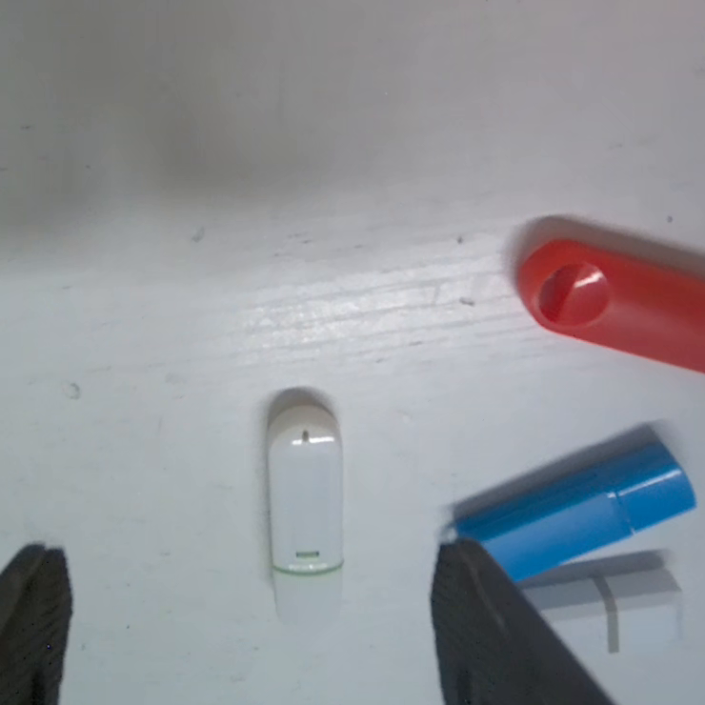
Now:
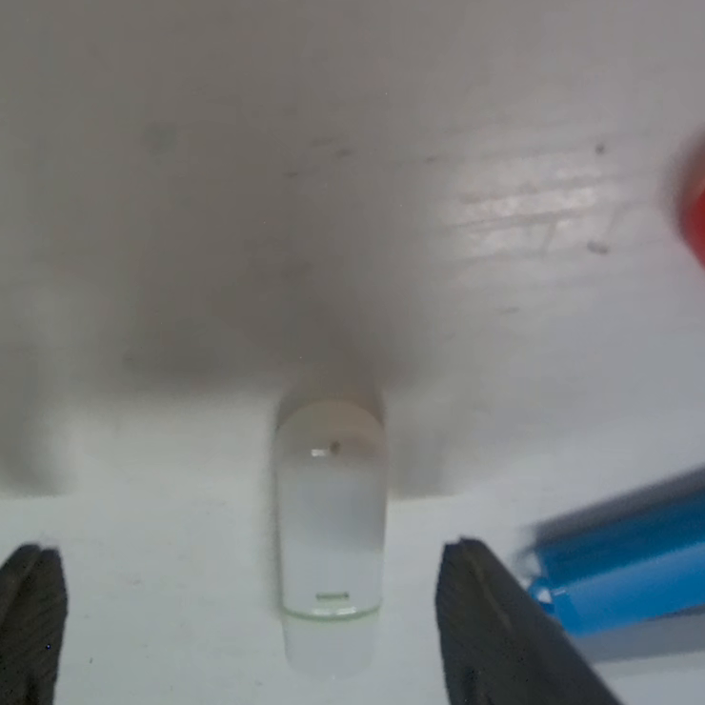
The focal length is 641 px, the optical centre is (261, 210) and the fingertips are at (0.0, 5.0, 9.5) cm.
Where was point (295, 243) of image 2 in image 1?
[276, 299]
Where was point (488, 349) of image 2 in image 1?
[405, 371]
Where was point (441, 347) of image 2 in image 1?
[375, 370]
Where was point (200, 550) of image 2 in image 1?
[212, 526]
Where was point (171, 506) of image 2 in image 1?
[192, 490]
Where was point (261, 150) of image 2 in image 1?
[256, 241]
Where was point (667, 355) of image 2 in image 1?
[522, 375]
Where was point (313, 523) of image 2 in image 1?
[293, 494]
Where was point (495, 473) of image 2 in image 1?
[420, 463]
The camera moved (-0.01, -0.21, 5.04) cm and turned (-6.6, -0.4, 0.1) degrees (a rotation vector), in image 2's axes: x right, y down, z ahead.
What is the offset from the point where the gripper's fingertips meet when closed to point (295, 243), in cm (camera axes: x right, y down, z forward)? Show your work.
Same point in image 1: (276, 299)
Lens distortion: small, but non-square pixels can throw off triangulation
Estimated depth ≈ 8.3 cm
Right of the camera = (x − centre x) × depth ÷ focal length = (295 − 261) × 8.3 ÷ 641 = 0.4 cm
Down from the camera = (y − centre y) × depth ÷ focal length = (243 − 210) × 8.3 ÷ 641 = 0.4 cm
Offset = (right, down, depth) − fingertips = (0.4, 0.4, 8.3) − (0.0, 5.0, 9.5) = (0.4, -4.6, -1.2) cm
Is that point where the fingertips would close? no
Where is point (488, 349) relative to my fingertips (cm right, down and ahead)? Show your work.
Same point in image 1: (405, 371)
Lens distortion: small
Without the rotation = (405, 371) rotated by (6.6, 0.4, -0.1) degrees = (407, 294)
Disparity in x = 407 − 488 = -81 px
Pixels from centre = 407 − 261 = 146 px
Depth = (focal length × move right − pixels from centre × move ahead) ÷ disparity = (641 × (-0.01) − 146 × 5.04) ÷ (-81) = (-6.41 − 735.84) ÷ (-81) = -742.25 ÷ (-81) = 9.2 cm
Right of the camera = (x − centre x) × depth ÷ focal length = (488 − 261) × 9.2 ÷ 641 = 3.3 cm
Down from the camera = (y − centre y) × depth ÷ focal length = (349 − 210) × 9.2 ÷ 641 = 2.0 cm
Offset = (right, down, depth) − fingertips = (3.3, 2.0, 9.2) − (0.0, 5.0, 9.5) = (3.3, -3.0, -0.3) cm
Is that point where the fingertips would close? no
